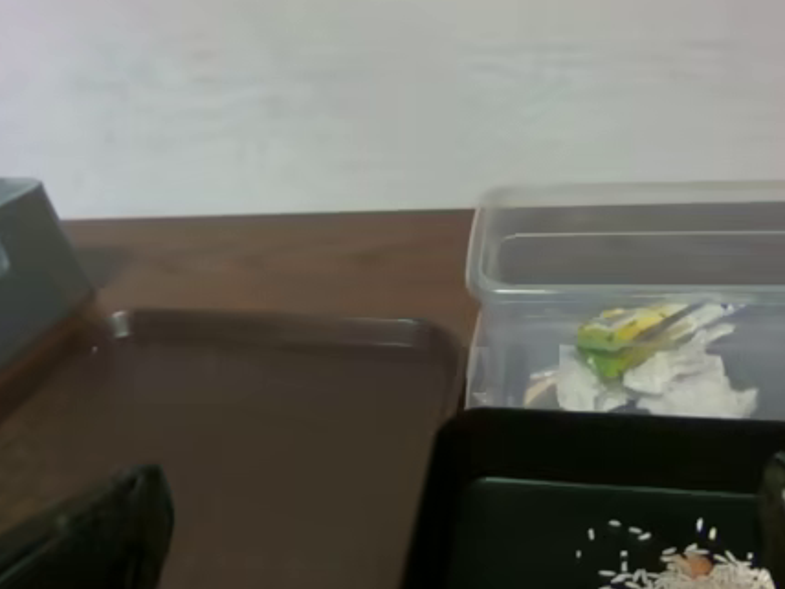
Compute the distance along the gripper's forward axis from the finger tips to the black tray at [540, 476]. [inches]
6.6 inches
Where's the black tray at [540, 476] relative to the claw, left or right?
Right
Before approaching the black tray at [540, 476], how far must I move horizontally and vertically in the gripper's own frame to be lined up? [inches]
Right 1.8 inches, down 5.6 inches
